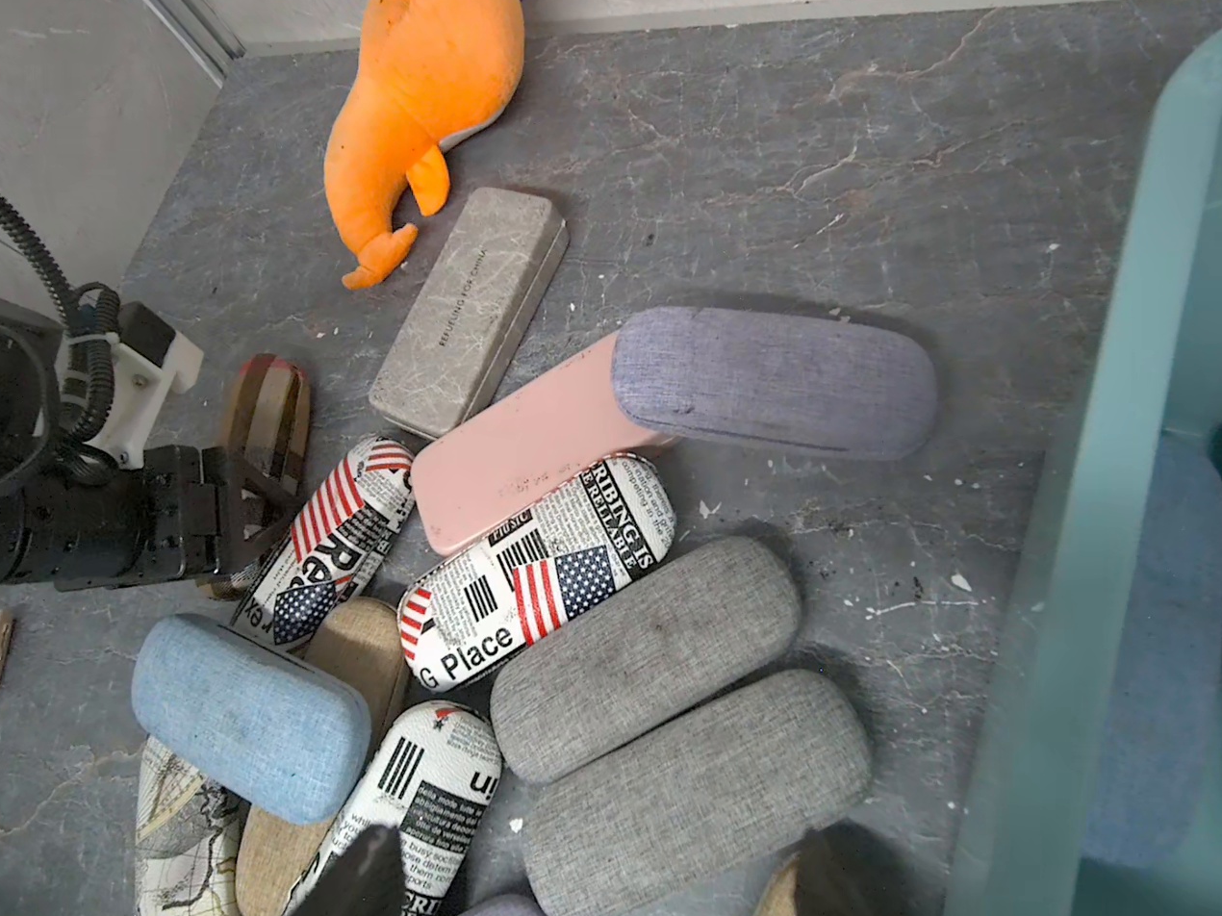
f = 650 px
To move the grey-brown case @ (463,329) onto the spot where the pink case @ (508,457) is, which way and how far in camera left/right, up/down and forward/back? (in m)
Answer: 0.035 meters to the right, 0.077 meters down, 0.041 meters back
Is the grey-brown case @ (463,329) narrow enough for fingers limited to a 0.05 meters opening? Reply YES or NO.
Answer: NO
